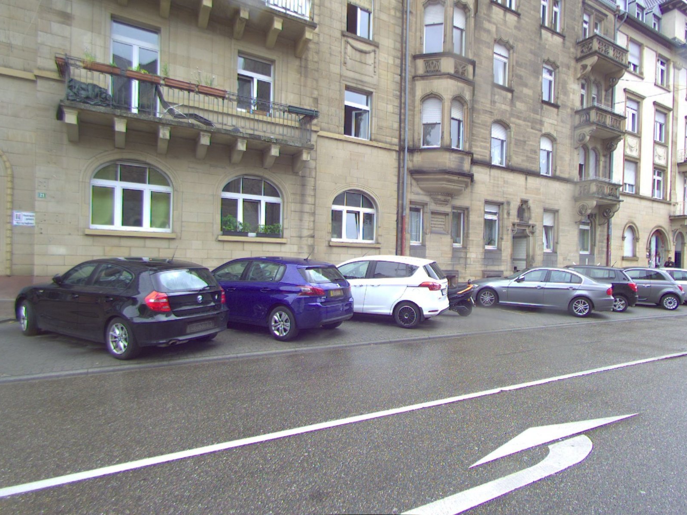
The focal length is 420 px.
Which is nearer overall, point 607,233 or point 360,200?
point 360,200

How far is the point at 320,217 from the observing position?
15040mm

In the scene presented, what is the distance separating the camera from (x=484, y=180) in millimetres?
18943

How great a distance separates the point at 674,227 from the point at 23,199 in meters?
35.1

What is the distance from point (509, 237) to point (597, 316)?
9755mm

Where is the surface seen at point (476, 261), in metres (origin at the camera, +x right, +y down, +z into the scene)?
(6.03, 0.18, 18.75)

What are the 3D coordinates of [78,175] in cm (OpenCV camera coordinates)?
(-680, -202, 1137)

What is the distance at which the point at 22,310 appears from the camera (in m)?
7.67

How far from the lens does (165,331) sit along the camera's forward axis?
648cm

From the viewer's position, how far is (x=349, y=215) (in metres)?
19.5

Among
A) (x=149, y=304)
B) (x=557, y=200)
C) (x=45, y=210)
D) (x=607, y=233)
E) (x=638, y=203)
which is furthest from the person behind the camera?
(x=638, y=203)

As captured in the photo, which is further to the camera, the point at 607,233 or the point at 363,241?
the point at 607,233

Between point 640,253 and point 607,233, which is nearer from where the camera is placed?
point 607,233

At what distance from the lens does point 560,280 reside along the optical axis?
1259cm

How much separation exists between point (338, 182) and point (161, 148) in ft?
19.3

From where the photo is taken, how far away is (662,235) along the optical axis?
88.9ft

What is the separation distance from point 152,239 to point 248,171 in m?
3.44

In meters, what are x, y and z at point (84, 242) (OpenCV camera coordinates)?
(-6.71, -0.37, 11.46)

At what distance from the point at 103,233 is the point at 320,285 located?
7.08 meters

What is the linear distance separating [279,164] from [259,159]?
650mm

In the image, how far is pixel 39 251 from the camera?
11026mm

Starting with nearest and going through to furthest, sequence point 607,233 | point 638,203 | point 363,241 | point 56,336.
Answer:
point 56,336 → point 363,241 → point 607,233 → point 638,203

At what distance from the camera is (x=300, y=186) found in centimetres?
1426
